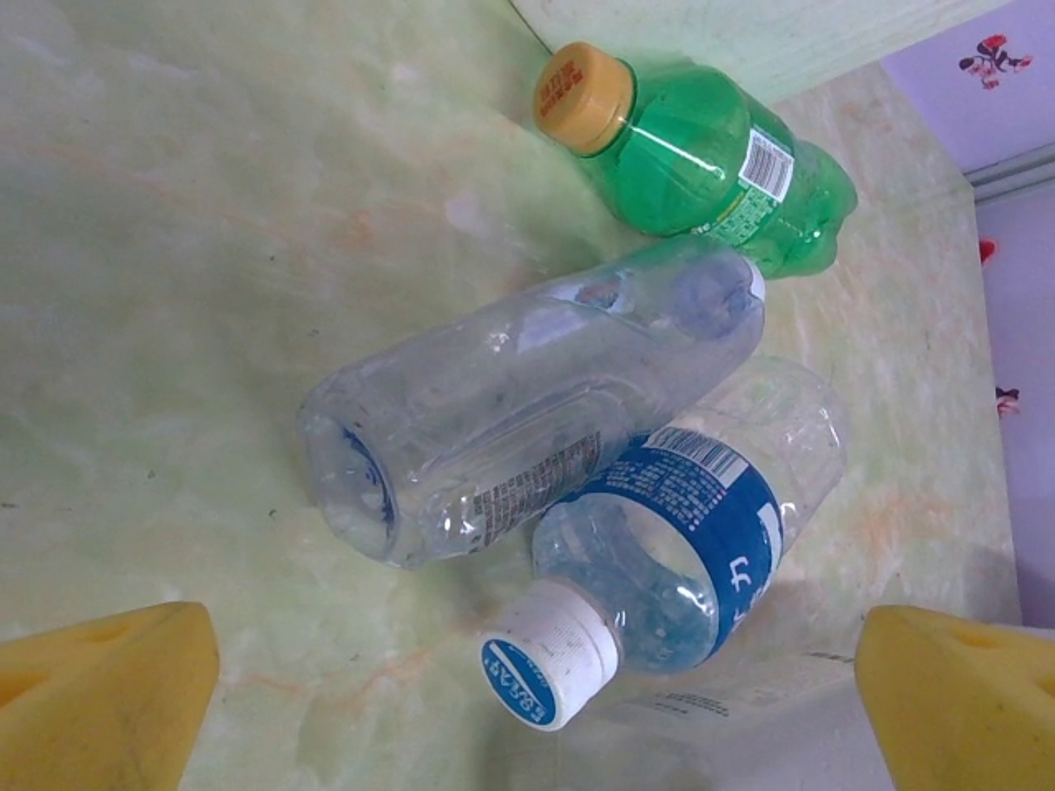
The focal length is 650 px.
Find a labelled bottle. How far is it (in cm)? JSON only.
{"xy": [445, 437], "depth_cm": 13.5}
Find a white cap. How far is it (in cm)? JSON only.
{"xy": [551, 651], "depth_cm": 15.2}
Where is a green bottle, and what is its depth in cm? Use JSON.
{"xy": [683, 152], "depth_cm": 21.8}
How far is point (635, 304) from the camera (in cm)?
18.6
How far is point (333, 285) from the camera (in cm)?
17.7
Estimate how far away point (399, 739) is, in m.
0.17
